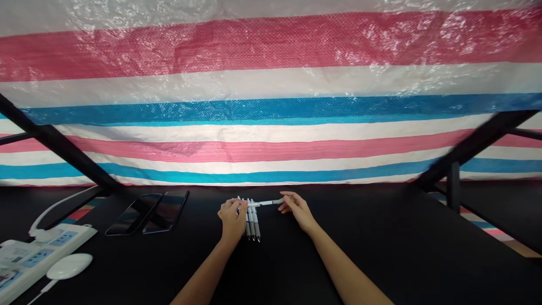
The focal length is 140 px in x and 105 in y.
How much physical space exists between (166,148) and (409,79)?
20.75 inches

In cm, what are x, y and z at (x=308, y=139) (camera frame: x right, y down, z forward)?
(8.6, -4.0, 33.2)

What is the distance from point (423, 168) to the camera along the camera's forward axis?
1.715 ft

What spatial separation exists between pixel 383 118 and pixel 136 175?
721 millimetres

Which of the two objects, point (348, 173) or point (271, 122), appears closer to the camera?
point (271, 122)

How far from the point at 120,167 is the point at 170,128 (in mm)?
312

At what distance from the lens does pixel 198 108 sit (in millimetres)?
256

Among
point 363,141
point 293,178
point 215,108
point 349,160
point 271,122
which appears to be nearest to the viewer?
point 215,108

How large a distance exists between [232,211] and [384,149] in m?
0.447

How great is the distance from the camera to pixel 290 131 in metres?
0.311

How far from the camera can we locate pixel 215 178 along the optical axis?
1.377ft

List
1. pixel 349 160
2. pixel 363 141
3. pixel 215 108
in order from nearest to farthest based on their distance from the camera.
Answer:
pixel 215 108
pixel 363 141
pixel 349 160

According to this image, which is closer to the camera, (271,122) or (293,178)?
(271,122)

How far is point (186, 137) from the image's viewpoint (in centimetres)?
32.9

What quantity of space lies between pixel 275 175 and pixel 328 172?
15.9 centimetres

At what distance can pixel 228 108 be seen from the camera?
25.5cm

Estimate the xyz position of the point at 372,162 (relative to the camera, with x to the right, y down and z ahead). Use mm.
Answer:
(288, 39, 419)

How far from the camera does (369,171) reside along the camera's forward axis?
0.462m

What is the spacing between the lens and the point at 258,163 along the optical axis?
1.182 feet

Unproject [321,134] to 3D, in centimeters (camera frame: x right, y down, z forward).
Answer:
(11.4, -5.5, 32.4)

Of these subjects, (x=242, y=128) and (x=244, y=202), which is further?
(x=244, y=202)

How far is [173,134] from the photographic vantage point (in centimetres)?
32.5

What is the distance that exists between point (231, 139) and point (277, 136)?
0.363 feet
